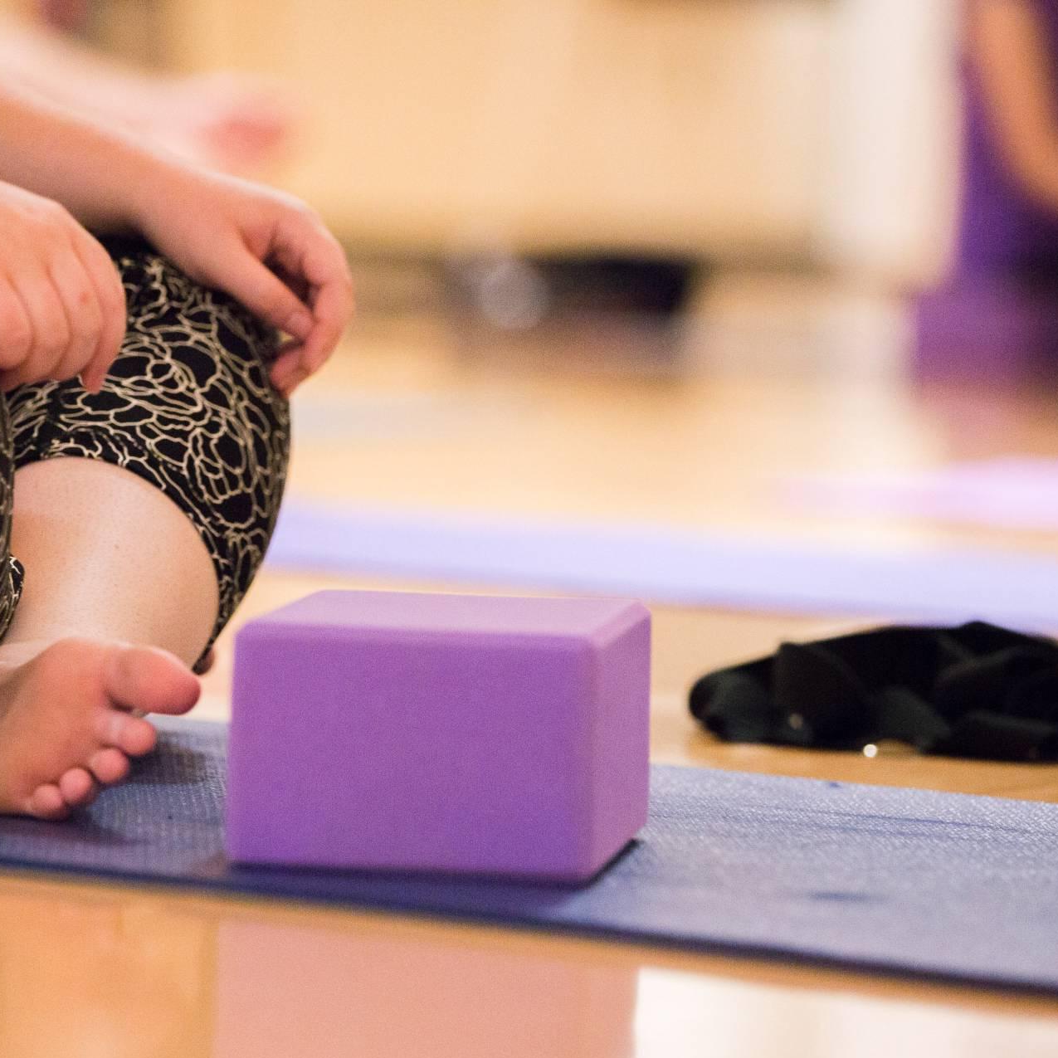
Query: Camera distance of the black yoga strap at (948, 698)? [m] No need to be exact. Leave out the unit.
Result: 1.64
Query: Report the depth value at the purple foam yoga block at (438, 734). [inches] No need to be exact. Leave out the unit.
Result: 48
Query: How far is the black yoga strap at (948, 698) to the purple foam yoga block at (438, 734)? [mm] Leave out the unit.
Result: 503
